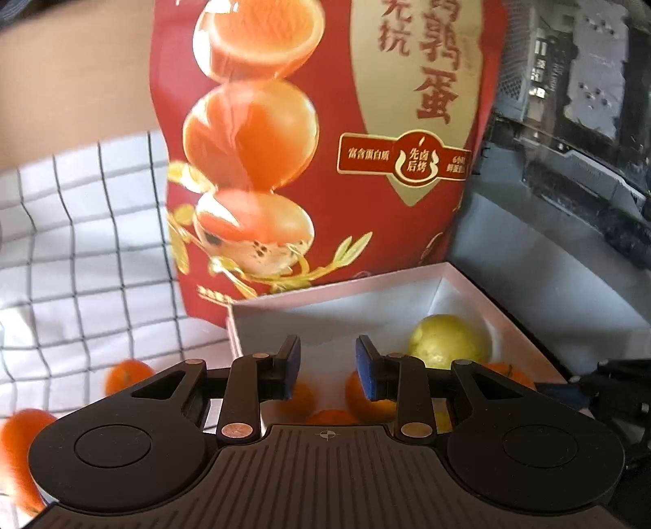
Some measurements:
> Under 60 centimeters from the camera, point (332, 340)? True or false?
true
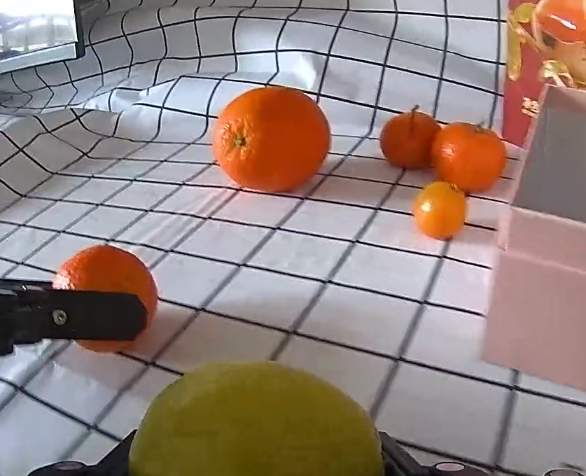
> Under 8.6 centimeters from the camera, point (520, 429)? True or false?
false
